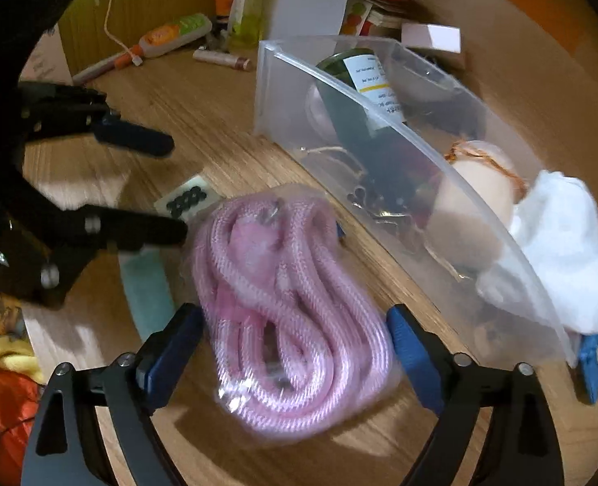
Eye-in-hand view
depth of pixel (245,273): 10.3 cm
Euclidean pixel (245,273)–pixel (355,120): 8.7 cm
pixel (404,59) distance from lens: 18.4 cm
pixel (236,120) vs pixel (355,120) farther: Pixel (236,120)
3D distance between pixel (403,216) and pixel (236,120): 15.1 cm
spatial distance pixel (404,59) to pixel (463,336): 24.6 cm
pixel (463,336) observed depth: 13.0 cm
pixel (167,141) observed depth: 13.6 cm
